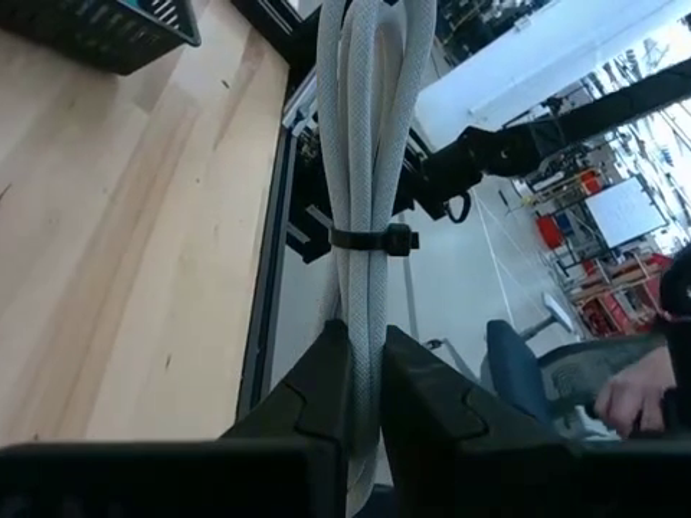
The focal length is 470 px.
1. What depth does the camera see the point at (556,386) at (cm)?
232.7 centimetres, roughly.
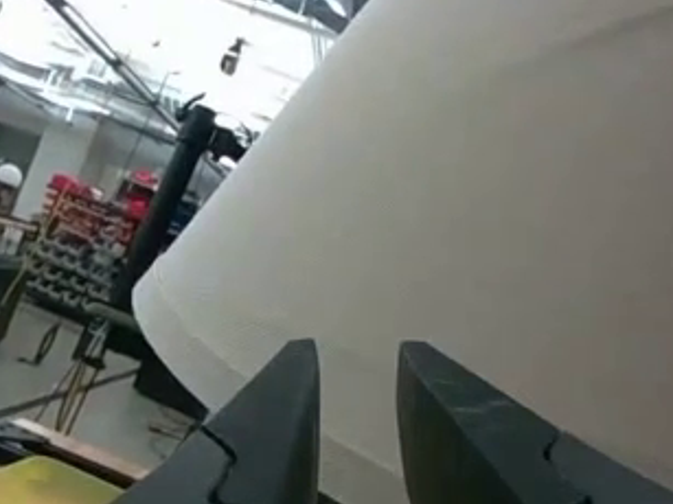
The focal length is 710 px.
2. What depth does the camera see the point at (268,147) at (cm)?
25.7 centimetres, roughly.
